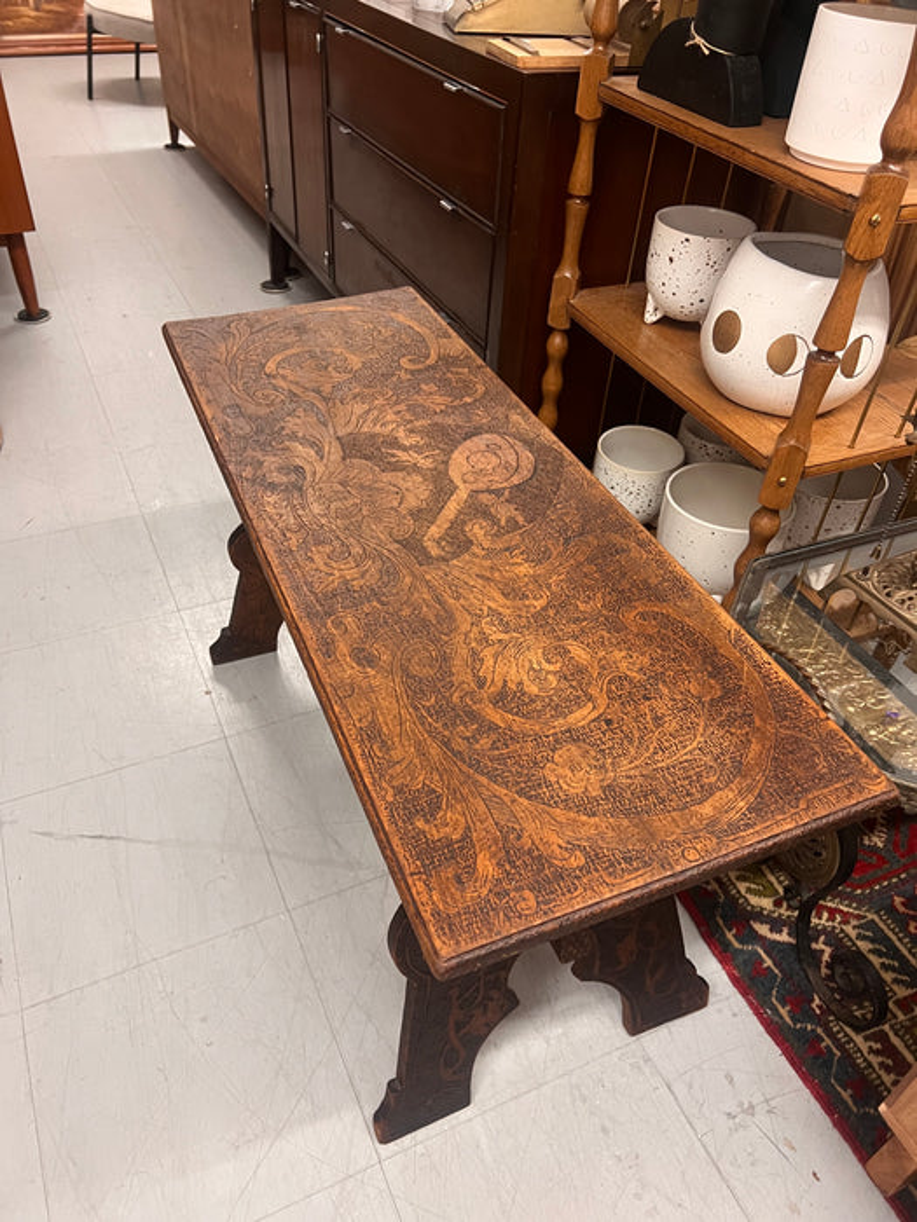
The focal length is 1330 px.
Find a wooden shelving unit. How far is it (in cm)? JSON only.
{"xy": [737, 421], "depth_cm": 165.4}
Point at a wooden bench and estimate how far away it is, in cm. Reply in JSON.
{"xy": [493, 667], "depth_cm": 131.8}
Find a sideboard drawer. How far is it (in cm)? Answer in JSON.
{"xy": [414, 227], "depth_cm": 221.0}
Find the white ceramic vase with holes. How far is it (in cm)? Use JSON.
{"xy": [788, 322], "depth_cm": 159.7}
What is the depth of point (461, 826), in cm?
119.1
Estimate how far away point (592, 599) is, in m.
1.402
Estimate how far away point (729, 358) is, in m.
1.651
